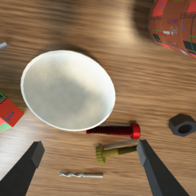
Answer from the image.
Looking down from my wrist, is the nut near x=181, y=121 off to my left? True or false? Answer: False.
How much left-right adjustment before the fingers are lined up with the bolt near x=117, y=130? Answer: It comes to 46 mm right.
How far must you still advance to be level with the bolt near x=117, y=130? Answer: I'd say 85 mm.
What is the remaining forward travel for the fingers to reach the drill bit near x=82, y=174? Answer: Around 102 mm to go.
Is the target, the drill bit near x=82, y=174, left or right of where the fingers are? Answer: Pretty sure it's left.
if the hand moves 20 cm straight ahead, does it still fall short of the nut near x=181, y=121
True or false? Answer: False.
